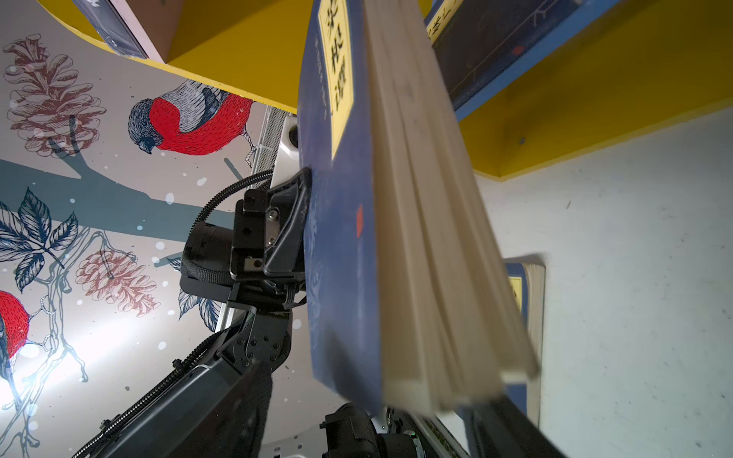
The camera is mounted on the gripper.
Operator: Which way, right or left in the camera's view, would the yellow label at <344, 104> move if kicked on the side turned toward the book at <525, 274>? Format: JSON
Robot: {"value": "left"}
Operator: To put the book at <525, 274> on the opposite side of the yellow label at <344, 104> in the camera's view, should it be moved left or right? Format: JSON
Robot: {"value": "left"}
